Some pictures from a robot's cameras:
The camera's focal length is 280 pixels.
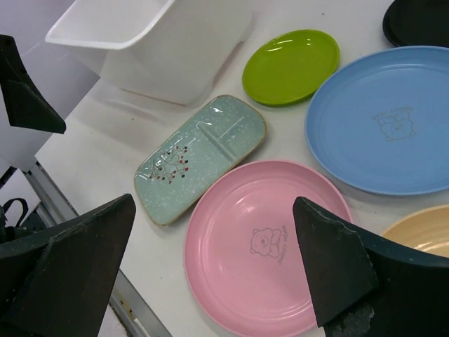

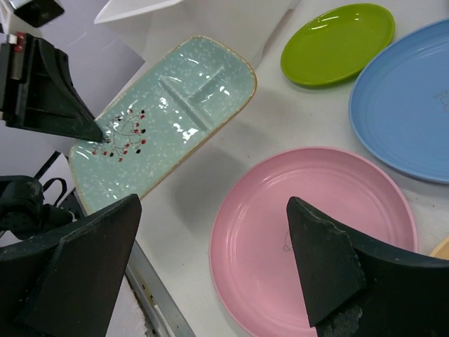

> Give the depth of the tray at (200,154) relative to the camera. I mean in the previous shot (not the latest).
~43.5 cm
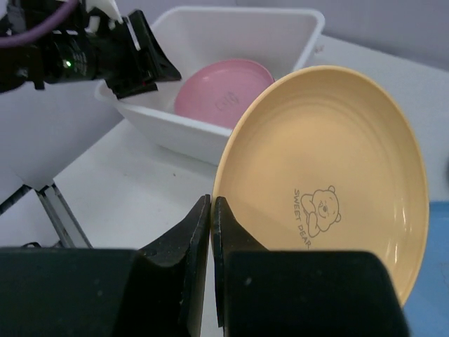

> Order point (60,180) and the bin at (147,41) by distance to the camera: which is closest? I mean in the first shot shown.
the bin at (147,41)
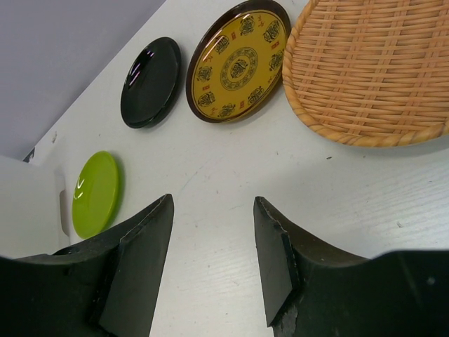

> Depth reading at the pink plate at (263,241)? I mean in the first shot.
~32.5 cm
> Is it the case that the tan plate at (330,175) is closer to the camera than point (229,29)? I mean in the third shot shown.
yes
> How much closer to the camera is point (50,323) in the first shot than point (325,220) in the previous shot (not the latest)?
10.3 cm
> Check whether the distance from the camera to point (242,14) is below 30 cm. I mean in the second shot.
no
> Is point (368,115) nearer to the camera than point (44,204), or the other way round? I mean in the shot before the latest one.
point (368,115)
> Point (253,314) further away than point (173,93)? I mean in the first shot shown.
no
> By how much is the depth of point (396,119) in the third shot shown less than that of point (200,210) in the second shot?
18.8 cm
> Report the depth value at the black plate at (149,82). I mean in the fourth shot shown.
~44.0 cm
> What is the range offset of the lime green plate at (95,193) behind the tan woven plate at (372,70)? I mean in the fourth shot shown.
~26.8 cm
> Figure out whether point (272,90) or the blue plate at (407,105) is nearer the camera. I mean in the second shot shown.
the blue plate at (407,105)
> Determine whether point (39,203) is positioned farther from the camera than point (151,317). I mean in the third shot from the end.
yes
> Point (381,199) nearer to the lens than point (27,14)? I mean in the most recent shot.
yes
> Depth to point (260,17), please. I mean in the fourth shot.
~31.4 cm
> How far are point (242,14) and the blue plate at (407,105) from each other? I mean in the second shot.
~25.5 cm
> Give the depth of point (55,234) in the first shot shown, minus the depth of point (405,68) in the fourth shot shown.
-11.2 cm
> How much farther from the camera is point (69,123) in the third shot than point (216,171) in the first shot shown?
24.8 cm
